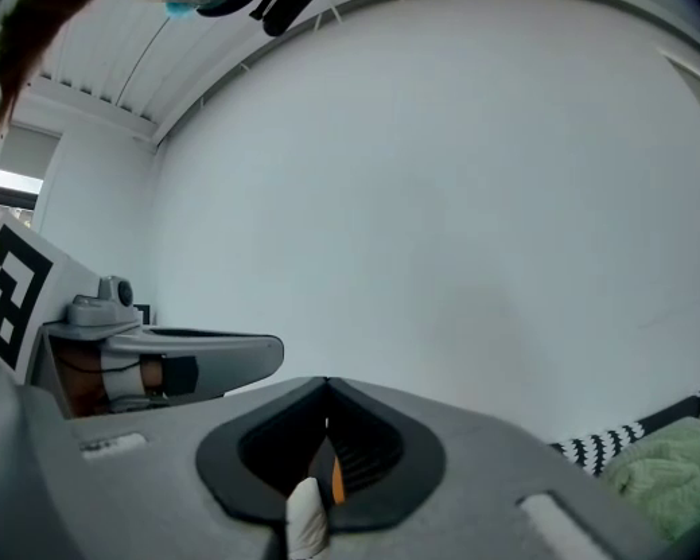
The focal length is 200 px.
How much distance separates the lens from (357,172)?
1.901 feet

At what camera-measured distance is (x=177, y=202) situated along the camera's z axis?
3.361 ft

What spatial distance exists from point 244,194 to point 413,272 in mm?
742

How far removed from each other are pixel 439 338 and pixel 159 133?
2557mm

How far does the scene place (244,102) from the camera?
86.2 centimetres

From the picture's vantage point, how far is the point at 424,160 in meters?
0.508

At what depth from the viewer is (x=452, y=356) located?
0.450 m

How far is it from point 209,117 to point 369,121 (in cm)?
131.9

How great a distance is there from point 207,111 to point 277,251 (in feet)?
4.905

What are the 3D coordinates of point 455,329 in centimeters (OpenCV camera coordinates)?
(25.1, 11.6, 45.4)

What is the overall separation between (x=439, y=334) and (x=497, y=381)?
184 millimetres

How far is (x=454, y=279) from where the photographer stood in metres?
0.466

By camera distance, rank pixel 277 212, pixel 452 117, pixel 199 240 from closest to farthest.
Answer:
1. pixel 452 117
2. pixel 277 212
3. pixel 199 240

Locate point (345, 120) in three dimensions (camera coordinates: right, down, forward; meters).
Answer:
(-0.006, -0.566, 0.610)

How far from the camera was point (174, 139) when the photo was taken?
1.247m

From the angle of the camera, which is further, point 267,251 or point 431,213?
point 267,251

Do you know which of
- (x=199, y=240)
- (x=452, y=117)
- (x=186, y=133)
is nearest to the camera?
(x=452, y=117)

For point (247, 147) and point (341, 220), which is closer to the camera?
point (341, 220)

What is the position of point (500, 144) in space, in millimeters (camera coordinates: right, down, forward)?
(421, -363, 432)

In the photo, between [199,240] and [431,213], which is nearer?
[431,213]

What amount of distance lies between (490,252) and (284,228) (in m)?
0.611

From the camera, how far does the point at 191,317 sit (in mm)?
835

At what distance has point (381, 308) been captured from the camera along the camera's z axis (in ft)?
1.716
